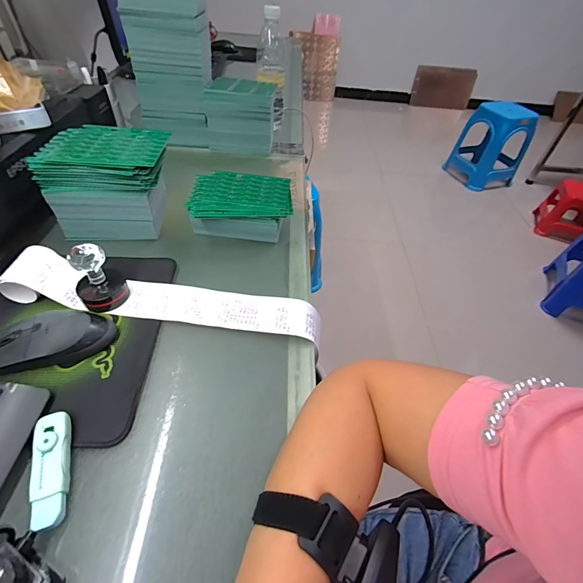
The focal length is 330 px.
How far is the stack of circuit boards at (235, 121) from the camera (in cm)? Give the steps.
Edge pixels: (240, 79), (240, 154)
Real span: about 15.5 cm
Span in the image = 154 - 79 = 75 px
Depth = focal length * real span / span in the image = 330 * 15.5 / 75 = 68.2 cm
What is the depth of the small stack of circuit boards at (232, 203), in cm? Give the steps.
Edge pixels: (188, 200), (292, 212)
Real span: about 16.4 cm
Span in the image = sqrt((292 - 188)^2 + (212 - 200)^2) = 105 px
Depth = focal length * real span / span in the image = 330 * 16.4 / 105 = 51.5 cm
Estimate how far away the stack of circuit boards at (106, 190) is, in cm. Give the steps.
Edge pixels: (26, 164), (162, 164)
Real span: about 19.6 cm
Span in the image = 162 - 26 = 136 px
Depth = focal length * real span / span in the image = 330 * 19.6 / 136 = 47.6 cm
